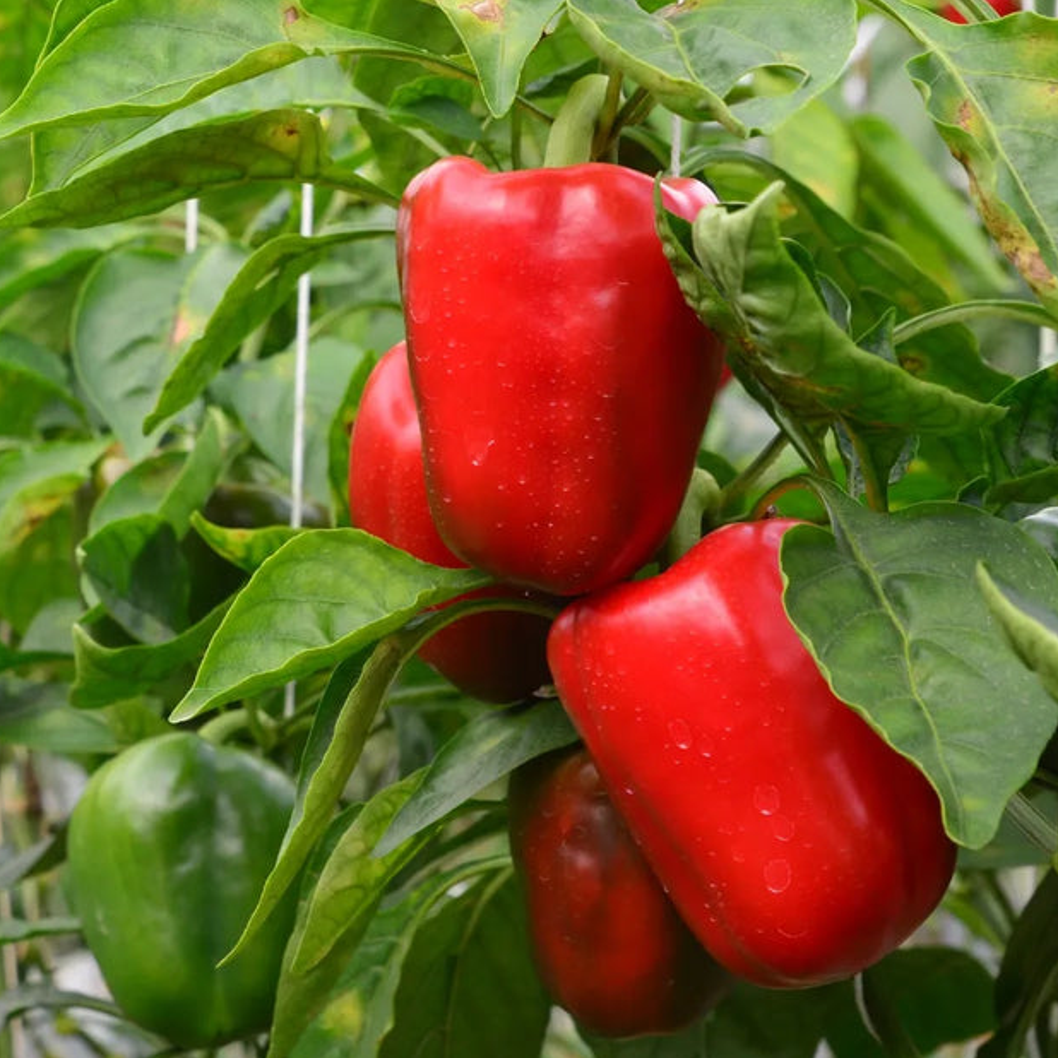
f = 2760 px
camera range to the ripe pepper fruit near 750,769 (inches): 23.0
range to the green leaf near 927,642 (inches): 22.0
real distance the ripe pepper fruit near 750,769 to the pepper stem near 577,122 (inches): 6.4
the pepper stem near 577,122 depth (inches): 25.4
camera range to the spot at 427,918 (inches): 30.1
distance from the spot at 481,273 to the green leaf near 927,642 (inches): 5.1
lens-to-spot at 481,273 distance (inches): 23.8
